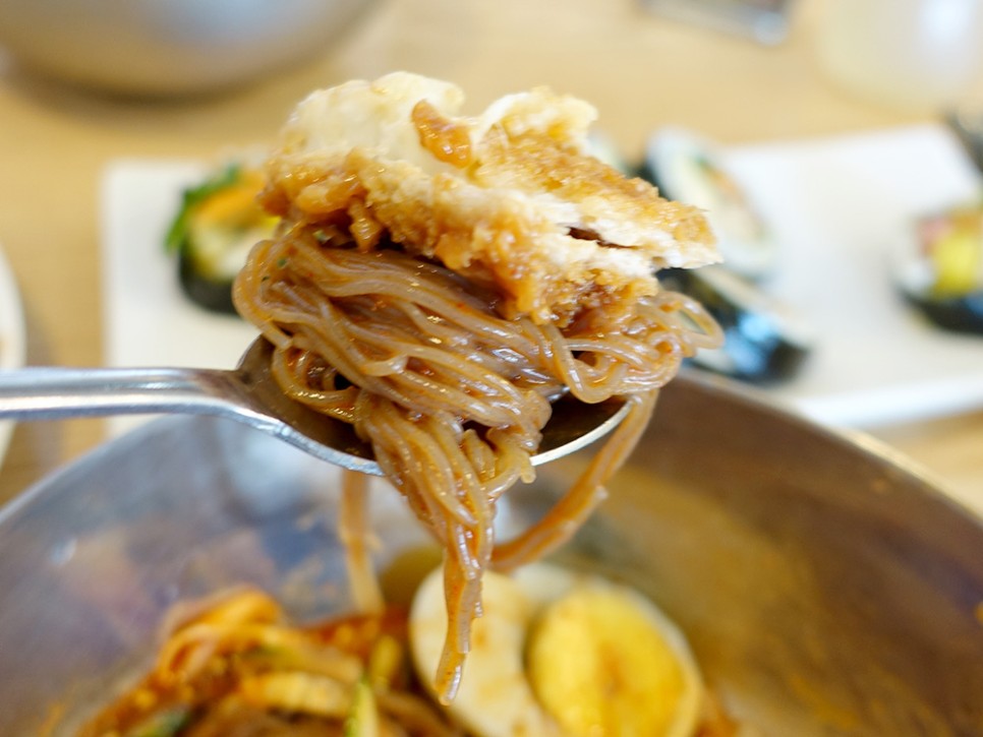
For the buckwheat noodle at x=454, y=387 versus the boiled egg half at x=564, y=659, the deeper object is the boiled egg half.
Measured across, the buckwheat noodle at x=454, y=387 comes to 5.7 cm.
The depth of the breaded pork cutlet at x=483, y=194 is 16.9 cm.
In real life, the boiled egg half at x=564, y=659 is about 5.5 cm long.
